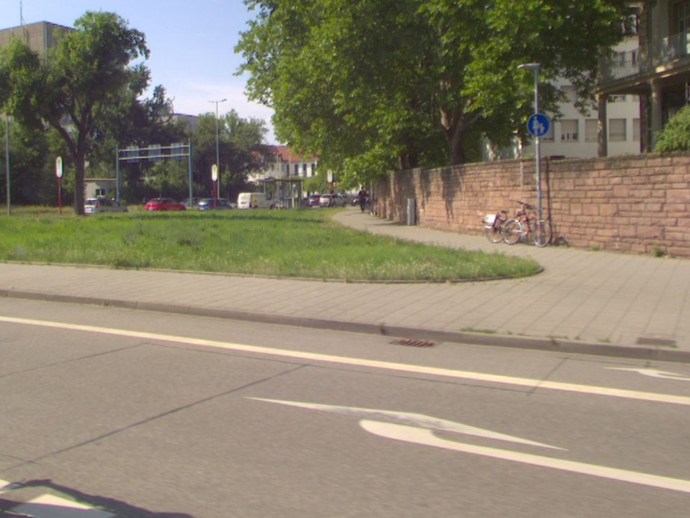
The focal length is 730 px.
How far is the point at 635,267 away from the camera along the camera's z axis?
15346 mm

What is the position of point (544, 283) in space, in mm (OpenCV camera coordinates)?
(3234, 375, 12775)

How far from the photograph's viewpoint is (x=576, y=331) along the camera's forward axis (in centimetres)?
896

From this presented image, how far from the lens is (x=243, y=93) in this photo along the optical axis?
1760 inches

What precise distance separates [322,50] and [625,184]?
12.8 meters

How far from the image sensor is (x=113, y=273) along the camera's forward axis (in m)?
14.1

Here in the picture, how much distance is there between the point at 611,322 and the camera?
31.5ft

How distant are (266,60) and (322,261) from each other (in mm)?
30852

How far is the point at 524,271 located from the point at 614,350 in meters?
5.50

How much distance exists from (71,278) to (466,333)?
26.2 ft

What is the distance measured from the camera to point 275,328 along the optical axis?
9.56 metres

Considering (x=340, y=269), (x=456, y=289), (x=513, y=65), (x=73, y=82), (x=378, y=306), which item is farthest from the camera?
(x=73, y=82)

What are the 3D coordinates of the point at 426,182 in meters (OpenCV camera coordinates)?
(3.17, -2.99, 30.14)

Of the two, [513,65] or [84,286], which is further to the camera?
[513,65]

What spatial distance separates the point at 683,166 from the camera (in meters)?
16.5

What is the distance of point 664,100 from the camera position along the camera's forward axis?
3262cm

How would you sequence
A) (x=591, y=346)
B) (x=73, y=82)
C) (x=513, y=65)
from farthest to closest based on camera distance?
(x=73, y=82) → (x=513, y=65) → (x=591, y=346)

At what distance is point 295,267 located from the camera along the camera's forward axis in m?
14.0

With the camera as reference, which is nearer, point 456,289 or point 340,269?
point 456,289

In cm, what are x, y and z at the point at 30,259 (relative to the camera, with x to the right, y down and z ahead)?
(-726, 5, 1619)

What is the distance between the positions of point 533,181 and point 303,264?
9.70m

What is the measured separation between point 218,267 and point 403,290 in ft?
13.5

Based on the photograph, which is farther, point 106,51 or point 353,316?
point 106,51
